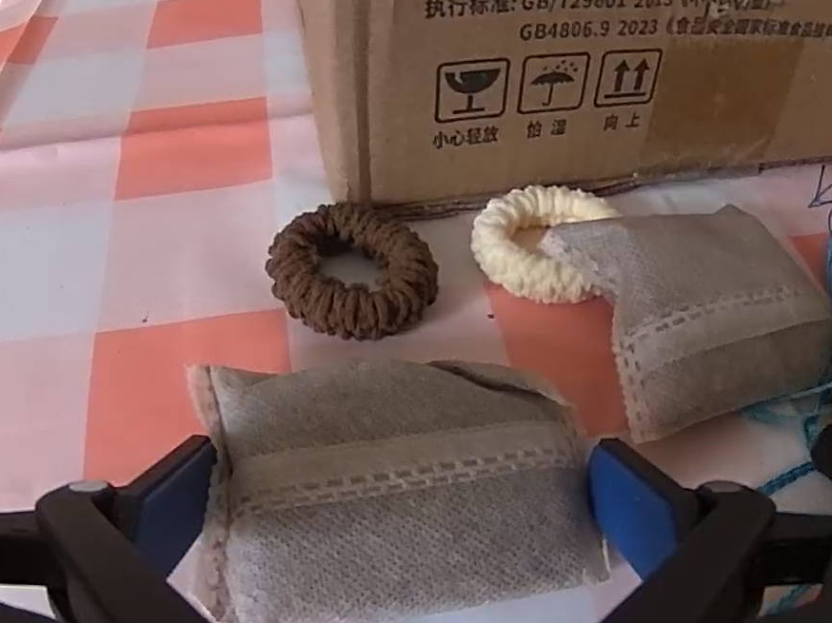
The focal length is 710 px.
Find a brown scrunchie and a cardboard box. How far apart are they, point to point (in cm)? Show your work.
Brown scrunchie: at (331, 305), depth ≈ 18.1 cm
Cardboard box: at (585, 65), depth ≈ 19.0 cm
Offset in the image plane ≈ 9.7 cm
Depth offset = 19.0 − 18.1 = 0.9 cm
Straight-line distance = √(offset in the image plane² + depth offset²) = √(9.7² + 0.9²) = 9.7 cm
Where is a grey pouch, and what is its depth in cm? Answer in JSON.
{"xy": [374, 490], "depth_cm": 13.4}
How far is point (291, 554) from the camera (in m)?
0.128
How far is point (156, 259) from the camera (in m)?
0.206
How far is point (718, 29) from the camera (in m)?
0.188
